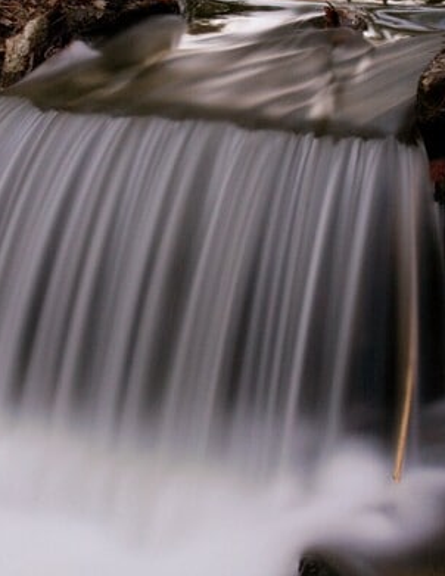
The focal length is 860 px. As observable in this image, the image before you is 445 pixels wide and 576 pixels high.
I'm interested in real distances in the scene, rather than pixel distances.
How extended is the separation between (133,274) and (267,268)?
605 mm

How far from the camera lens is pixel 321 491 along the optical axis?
326cm

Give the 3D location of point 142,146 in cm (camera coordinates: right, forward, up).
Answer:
(-40, 417, 69)

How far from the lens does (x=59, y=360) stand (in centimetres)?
377

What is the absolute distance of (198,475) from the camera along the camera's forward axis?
11.1 ft

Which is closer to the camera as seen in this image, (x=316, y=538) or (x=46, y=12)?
(x=316, y=538)

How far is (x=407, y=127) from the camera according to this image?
3.83 metres

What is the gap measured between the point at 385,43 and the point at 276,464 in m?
3.29

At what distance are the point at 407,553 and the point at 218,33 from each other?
414cm

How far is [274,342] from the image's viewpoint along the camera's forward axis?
3562mm

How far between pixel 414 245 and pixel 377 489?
98 cm

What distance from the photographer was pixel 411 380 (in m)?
3.47

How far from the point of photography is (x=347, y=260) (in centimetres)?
360

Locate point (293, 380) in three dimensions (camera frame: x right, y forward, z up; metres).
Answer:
(0.29, 3.50, -0.37)

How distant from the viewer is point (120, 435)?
3.58 metres

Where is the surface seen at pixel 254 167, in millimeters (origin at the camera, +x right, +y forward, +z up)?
(146, 3897, 553)

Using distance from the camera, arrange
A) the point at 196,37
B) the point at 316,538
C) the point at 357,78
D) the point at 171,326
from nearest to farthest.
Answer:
1. the point at 316,538
2. the point at 171,326
3. the point at 357,78
4. the point at 196,37

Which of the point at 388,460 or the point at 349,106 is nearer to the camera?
the point at 388,460

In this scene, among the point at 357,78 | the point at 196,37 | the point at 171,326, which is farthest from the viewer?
the point at 196,37

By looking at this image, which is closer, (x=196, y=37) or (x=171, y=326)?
(x=171, y=326)

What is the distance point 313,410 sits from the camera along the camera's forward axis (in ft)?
11.4

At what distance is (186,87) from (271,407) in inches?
80.2

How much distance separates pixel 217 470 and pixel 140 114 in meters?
1.91
